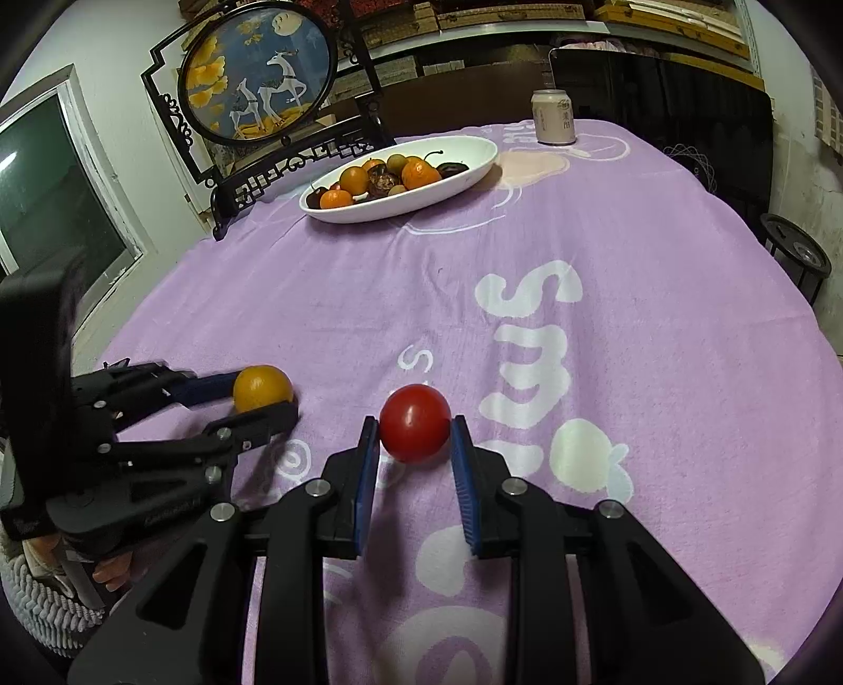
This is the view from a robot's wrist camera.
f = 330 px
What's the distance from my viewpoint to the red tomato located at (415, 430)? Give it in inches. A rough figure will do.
I'd say 5 inches.
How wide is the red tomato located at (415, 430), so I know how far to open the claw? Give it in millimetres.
Around 27 millimetres across.
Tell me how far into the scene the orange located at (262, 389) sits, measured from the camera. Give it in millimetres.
160 millimetres, roughly.
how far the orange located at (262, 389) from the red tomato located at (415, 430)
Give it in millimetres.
About 94 millimetres.
